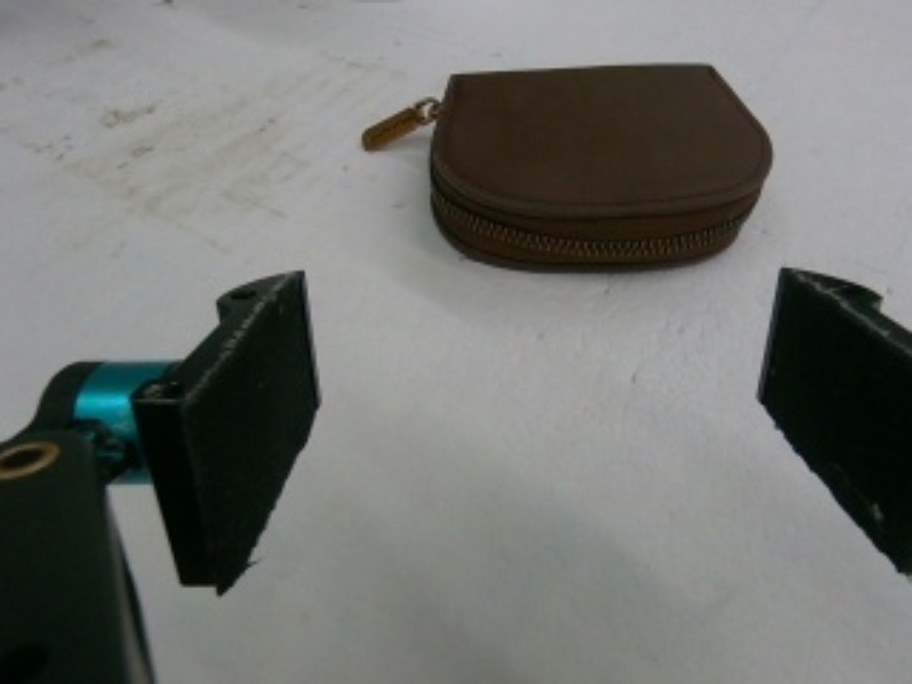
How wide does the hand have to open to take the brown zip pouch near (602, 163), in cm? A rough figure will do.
10
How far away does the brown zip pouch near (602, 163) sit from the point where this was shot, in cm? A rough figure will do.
19
